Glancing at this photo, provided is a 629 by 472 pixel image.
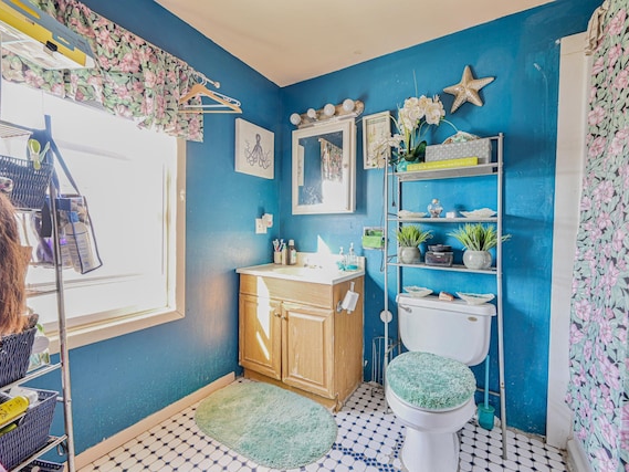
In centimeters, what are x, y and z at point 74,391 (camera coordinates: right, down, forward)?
(-112, 73, 137)

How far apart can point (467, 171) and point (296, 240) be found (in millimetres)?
1366

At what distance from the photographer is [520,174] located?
1.60 m

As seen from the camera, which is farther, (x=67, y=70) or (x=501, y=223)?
(x=501, y=223)

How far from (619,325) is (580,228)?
0.65 metres

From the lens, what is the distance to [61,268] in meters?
1.00

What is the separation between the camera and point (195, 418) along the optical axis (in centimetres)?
175

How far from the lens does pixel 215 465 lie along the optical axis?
1404mm

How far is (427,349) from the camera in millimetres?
1687

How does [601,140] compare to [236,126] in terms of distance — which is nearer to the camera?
[601,140]

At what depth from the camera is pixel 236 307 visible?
219 cm

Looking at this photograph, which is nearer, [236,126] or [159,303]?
[159,303]

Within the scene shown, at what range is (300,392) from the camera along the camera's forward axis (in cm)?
196

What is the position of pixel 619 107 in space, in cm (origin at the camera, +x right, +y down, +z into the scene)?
(114, -48, 105)

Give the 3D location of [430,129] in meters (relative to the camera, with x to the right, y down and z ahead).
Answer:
(0.76, -0.70, 1.87)

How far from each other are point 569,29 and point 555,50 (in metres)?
0.10

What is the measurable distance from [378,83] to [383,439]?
2.26m

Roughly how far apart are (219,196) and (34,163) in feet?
3.77

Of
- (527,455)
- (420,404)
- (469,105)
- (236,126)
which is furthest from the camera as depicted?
(236,126)

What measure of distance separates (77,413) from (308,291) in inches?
50.0

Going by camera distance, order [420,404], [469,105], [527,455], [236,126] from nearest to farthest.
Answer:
1. [420,404]
2. [527,455]
3. [469,105]
4. [236,126]

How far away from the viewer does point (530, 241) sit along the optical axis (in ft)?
5.19

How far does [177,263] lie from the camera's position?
1801 mm
